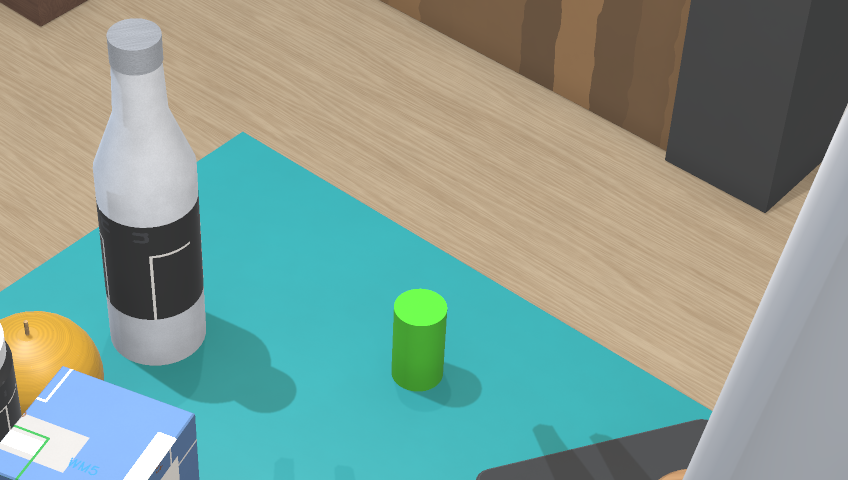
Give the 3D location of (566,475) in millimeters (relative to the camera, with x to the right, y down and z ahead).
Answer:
(84, 138, 1088)

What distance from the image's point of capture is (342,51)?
8.605 feet

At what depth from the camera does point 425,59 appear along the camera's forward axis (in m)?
2.616

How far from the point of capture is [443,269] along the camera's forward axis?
4.022ft

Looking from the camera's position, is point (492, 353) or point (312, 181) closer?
point (492, 353)

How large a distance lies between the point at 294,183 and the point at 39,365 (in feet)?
0.942

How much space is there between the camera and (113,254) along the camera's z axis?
109.7 centimetres

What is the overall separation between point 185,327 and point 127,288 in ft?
0.163

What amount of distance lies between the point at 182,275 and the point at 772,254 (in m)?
1.363

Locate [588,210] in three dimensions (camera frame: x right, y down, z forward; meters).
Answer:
(0.212, -0.038, 2.391)

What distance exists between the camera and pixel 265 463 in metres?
1.096

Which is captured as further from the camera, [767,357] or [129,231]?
[129,231]

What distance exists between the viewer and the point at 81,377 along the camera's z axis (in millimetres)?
872

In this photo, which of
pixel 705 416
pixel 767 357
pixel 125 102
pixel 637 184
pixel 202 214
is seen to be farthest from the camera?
pixel 637 184

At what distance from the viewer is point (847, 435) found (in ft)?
1.535

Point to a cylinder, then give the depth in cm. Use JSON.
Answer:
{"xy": [418, 339], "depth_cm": 111.3}

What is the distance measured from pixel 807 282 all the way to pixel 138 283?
70.6cm

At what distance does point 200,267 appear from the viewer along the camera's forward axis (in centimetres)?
112.9
